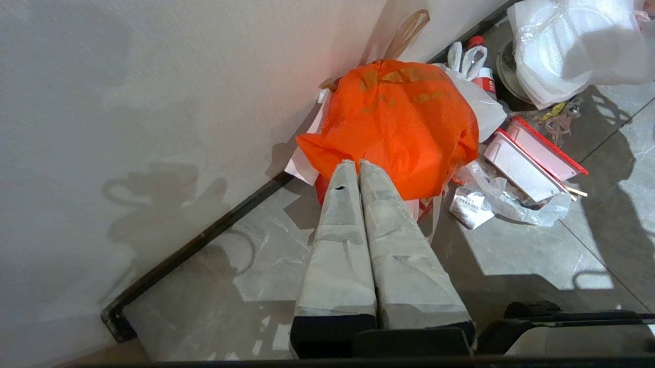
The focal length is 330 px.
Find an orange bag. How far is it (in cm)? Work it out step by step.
Pixel: (401, 124)
Opposite edges: (340, 80), (444, 184)
Size in the image = √((444 − 340)² + (184 − 80)²) = 147 px
Actual size ≈ 19.5 cm
Distance from the camera = focal length × actual size ÷ size in the image = 330 × 19.5 ÷ 147 = 43.8 cm
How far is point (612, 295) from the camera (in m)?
0.650
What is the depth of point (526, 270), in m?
0.665
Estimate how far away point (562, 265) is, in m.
0.666
